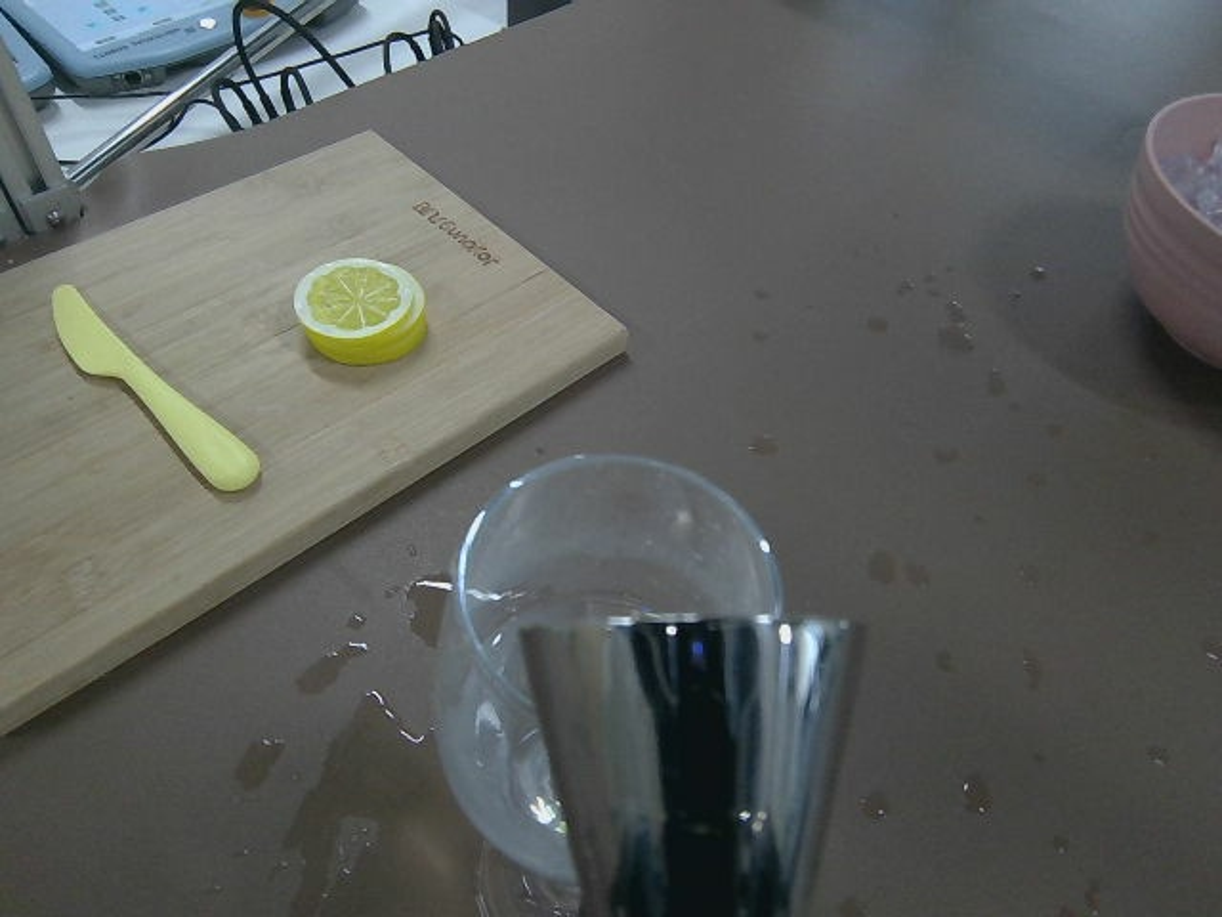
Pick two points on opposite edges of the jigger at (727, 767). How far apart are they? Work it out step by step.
Physical size ~ 4.2 cm
Opposite edges: (552, 767), (835, 767)
Apparent size = 835 - 552 = 283 px
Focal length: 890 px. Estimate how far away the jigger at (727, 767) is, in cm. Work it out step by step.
Distance = focal length * physical size / apparent size = 890 * 4.2 / 283 = 13.2 cm
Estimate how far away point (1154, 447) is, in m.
0.471
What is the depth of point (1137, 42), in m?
0.775
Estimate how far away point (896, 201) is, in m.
0.594
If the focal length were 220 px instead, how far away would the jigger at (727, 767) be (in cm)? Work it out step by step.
Distance = focal length * physical size / apparent size = 220 * 4.2 / 283 = 3.3 cm
